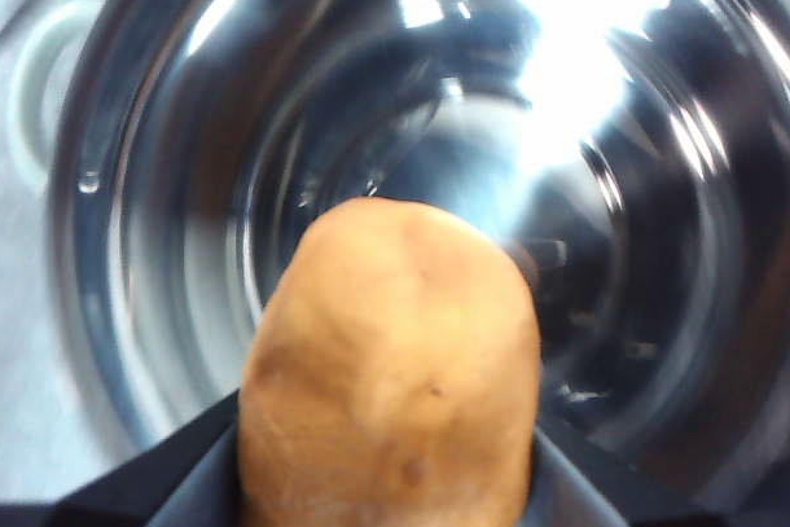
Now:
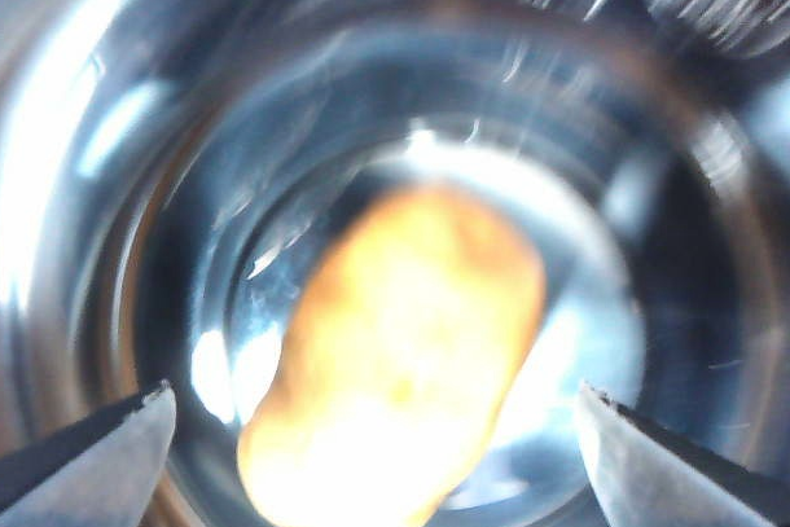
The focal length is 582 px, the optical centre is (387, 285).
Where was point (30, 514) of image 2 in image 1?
on the gripper
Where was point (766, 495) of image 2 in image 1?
on the gripper
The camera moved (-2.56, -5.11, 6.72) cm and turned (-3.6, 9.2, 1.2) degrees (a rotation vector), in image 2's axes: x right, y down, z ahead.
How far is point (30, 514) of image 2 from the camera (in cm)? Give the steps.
Same point in image 1: it moves with the camera, so can't triangulate
Depth by eye ~ 7.1 cm
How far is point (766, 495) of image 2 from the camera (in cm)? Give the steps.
Same point in image 1: it moves with the camera, so can't triangulate
Depth by eye ~ 7.9 cm
